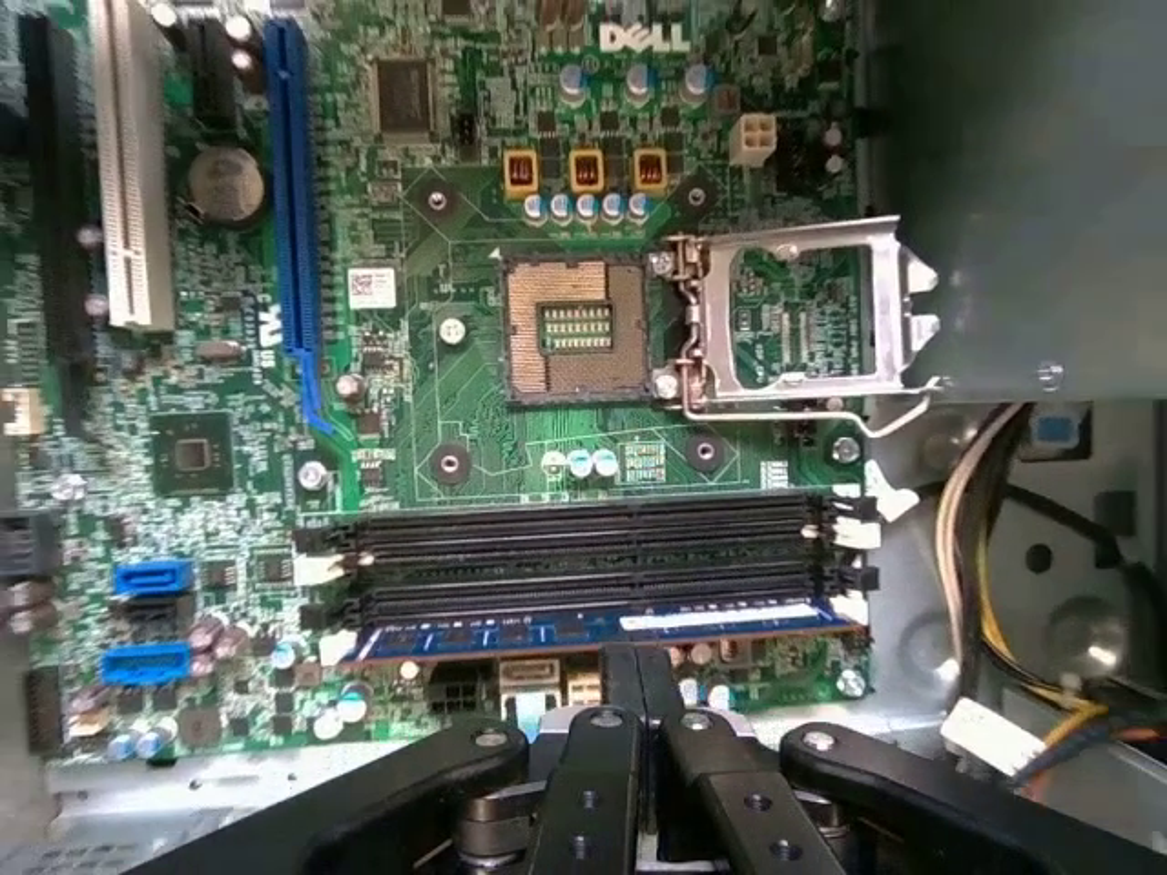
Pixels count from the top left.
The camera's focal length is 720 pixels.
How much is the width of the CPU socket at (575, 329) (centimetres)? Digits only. 4.0
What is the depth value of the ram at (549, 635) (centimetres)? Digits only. 19.5
